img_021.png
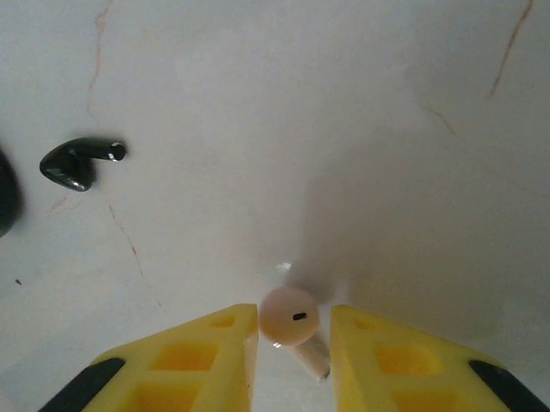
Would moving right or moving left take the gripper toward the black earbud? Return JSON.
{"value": "left"}
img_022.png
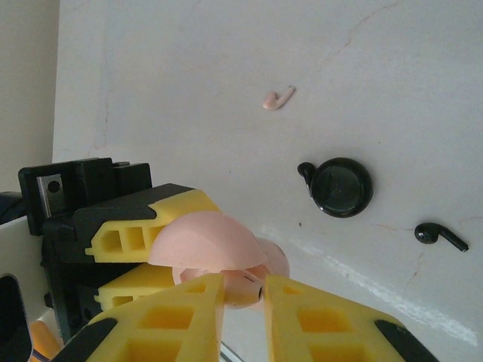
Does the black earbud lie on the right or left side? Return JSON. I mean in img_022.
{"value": "right"}
